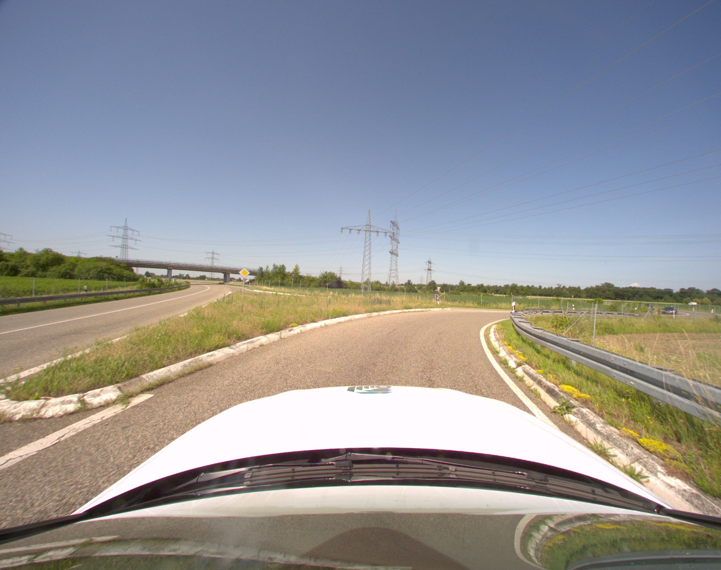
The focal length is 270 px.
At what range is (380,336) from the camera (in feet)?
27.2

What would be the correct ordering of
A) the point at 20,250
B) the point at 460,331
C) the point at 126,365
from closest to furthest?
the point at 126,365 < the point at 460,331 < the point at 20,250

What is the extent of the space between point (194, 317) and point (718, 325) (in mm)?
48560

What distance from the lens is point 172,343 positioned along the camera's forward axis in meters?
5.52

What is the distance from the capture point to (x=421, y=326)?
36.4 ft

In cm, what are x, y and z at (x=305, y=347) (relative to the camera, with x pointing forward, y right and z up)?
(634, -142, -149)

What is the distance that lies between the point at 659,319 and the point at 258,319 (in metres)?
38.8

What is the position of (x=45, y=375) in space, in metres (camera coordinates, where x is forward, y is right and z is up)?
(3.92, -4.66, -1.31)

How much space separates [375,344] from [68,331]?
1020 centimetres

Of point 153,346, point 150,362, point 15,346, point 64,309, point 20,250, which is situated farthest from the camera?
point 20,250

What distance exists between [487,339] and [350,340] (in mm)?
4546

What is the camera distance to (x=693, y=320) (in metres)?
28.1

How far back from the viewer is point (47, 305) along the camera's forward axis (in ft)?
56.6

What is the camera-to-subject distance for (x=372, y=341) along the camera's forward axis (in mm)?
7428

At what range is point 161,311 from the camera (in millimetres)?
15306

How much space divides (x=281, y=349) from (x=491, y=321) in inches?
527

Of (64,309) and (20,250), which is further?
(20,250)

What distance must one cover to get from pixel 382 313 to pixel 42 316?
1733 centimetres

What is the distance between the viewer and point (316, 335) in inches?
310

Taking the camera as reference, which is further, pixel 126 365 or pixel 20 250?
pixel 20 250

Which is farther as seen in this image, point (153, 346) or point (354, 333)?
point (354, 333)

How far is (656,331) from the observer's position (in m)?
22.5

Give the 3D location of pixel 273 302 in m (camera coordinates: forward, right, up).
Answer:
(16.33, -5.54, -1.17)
